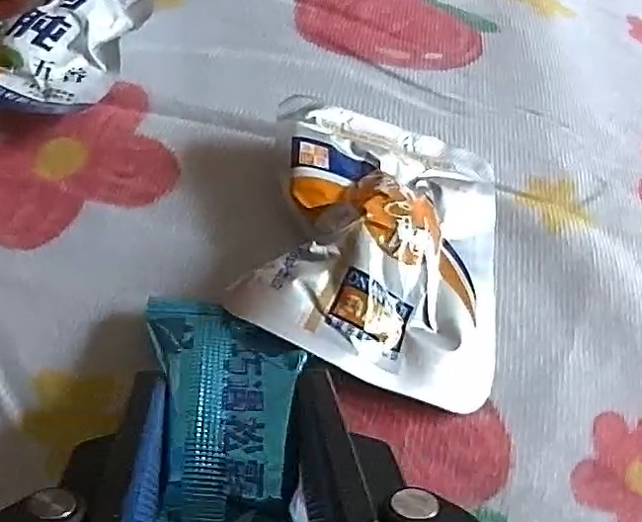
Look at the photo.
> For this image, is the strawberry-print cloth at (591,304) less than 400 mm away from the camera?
yes
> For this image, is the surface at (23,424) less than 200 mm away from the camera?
yes
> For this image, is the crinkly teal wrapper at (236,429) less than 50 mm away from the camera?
no
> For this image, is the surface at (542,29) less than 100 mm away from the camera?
no
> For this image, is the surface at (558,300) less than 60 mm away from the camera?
no
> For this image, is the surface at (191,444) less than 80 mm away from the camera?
no
